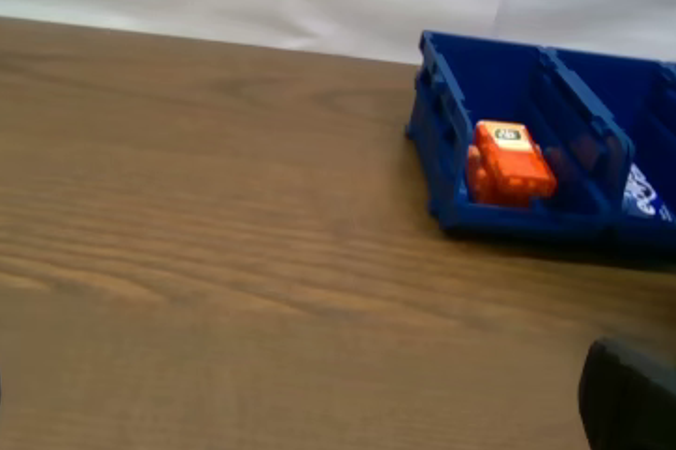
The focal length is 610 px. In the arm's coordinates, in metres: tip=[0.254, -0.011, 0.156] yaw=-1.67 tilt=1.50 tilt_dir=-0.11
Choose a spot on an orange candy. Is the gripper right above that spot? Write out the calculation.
Orange candy: at (512, 161)
Going straight down, the gripper lands: below the picture
Offset right in the picture ~ 0.152 m
Offset up in the picture ~ 0.278 m
Picture right, in the arm's axes = (cos(yaw), sin(yaw)) = (cos(-1.67), sin(-1.67)) = (-0.099, -0.995)
Picture up, in the arm's axes = (-sin(yaw), cos(yaw)) = (0.995, -0.099)
Move = offset right * picture right + offset up * picture up = 0.152 * (-0.099, -0.995) + 0.278 * (0.995, -0.099) = (0.262, -0.179) m
Target = tip + move = (0.254, -0.011) + (0.262, -0.179) = (0.516, -0.190) m
Length of the move = sqrt(0.262**2 + (-0.179)**2) = 0.317 m
Lined up (within 0.02 m)? 0.317 >= 0.02, so no
